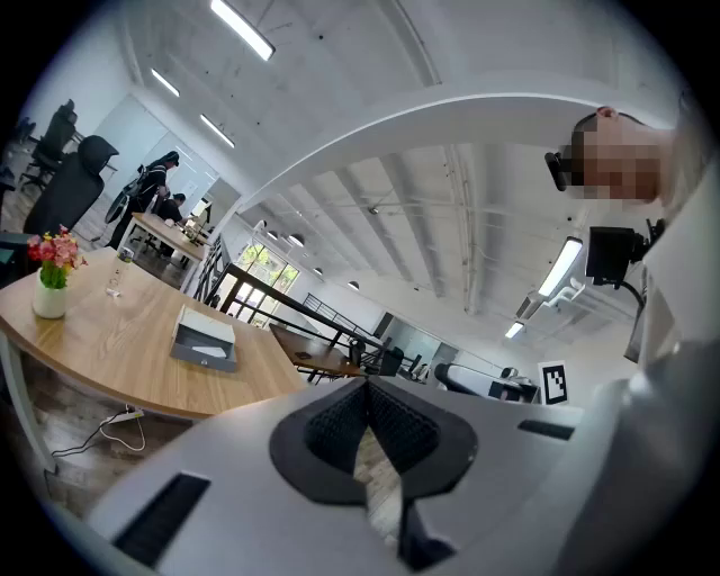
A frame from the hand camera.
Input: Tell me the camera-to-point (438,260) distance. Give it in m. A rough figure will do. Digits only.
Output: 4.3
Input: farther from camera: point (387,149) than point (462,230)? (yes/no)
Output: No
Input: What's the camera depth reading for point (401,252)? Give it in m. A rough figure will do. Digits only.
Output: 5.2
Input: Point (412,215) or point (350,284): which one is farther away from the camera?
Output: point (350,284)
